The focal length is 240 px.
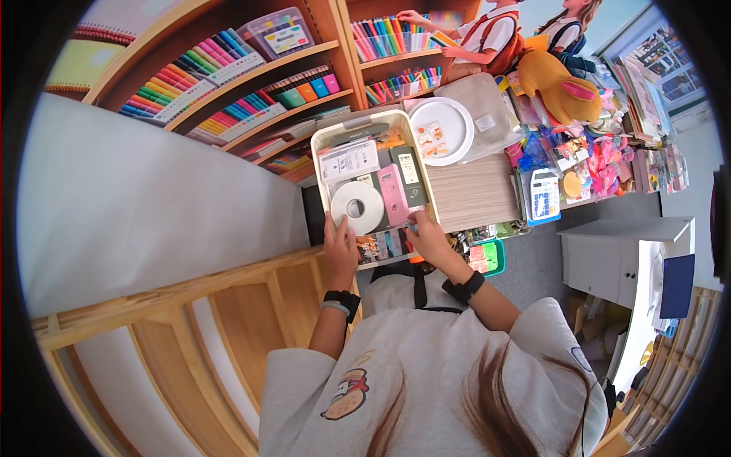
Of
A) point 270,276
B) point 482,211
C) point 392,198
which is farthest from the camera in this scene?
point 482,211

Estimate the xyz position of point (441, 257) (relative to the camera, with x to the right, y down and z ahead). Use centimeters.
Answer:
(11.7, 5.7, 39.2)

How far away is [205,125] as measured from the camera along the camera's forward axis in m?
0.448

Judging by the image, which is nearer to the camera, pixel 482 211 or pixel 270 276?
pixel 270 276

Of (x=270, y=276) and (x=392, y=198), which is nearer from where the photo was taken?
(x=270, y=276)

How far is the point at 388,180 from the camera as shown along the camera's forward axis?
0.529 metres

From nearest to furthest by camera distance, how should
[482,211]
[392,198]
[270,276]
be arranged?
[270,276] < [392,198] < [482,211]

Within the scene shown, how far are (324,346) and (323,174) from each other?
38.3 cm

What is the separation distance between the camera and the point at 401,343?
26.7 cm

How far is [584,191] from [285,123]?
1004mm

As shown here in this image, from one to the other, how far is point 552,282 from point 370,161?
1.624 m

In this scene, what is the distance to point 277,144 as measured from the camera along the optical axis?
0.751m

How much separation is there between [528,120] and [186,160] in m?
0.960

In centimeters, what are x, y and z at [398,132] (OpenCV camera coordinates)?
(6.5, -24.9, 59.7)

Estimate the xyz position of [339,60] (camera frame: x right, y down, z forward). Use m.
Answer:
(-0.071, -0.334, 0.388)

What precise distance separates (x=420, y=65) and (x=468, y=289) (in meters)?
0.508

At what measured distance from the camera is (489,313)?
1.124 feet

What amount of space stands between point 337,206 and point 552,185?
23.97 inches

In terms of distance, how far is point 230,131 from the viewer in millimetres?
532

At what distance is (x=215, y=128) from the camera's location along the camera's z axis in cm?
48.8

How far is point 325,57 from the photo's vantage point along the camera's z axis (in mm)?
370

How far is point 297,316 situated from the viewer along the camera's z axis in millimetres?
760
